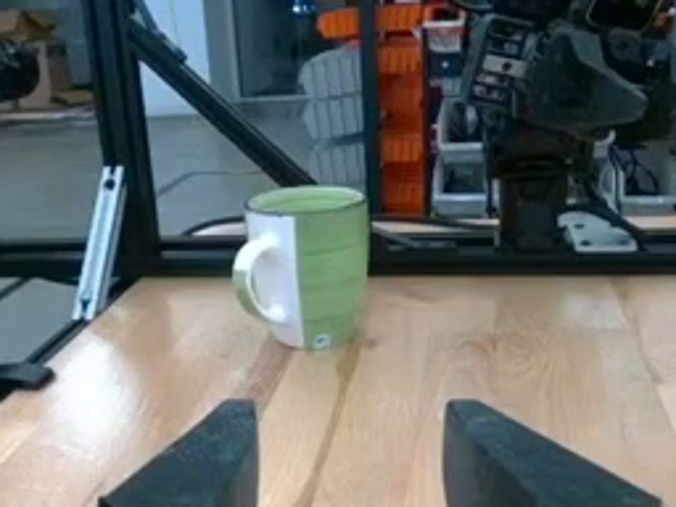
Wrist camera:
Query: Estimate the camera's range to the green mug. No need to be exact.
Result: 23 in
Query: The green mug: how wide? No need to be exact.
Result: 4 in
